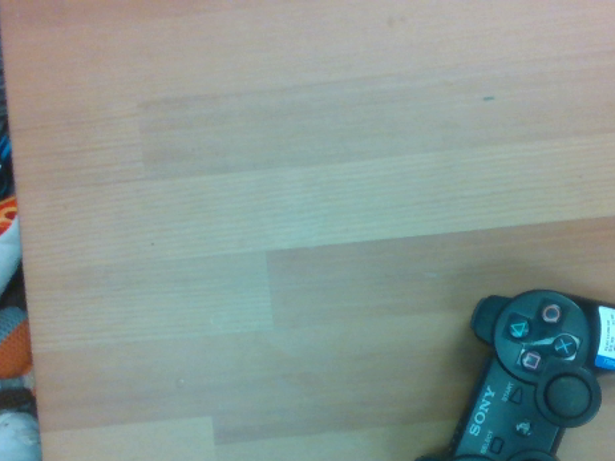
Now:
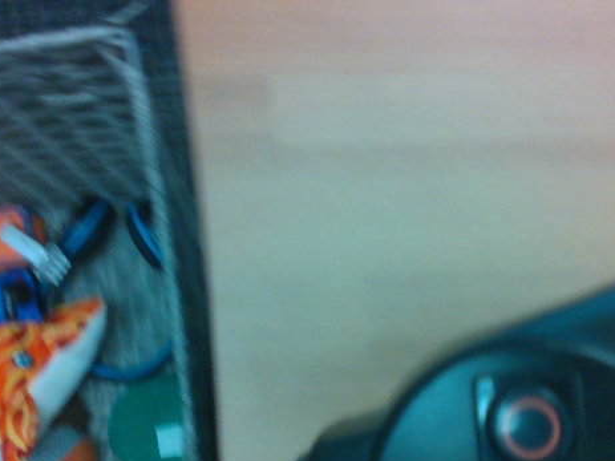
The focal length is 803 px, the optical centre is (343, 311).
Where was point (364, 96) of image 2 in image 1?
out of view
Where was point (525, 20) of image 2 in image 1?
out of view
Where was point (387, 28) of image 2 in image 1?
out of view
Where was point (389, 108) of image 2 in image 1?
out of view
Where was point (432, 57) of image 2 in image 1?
out of view
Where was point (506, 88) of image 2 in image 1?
out of view
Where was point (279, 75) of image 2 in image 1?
out of view
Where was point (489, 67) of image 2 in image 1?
out of view
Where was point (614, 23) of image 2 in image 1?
out of view
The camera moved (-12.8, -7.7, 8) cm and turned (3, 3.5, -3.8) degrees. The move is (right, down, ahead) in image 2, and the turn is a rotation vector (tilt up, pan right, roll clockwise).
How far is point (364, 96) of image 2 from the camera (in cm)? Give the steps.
In image 1: out of view, so can't triangulate
Depth by eye ≈ 31.8 cm
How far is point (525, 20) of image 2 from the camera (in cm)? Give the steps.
In image 1: out of view, so can't triangulate
Depth by eye ≈ 32.1 cm
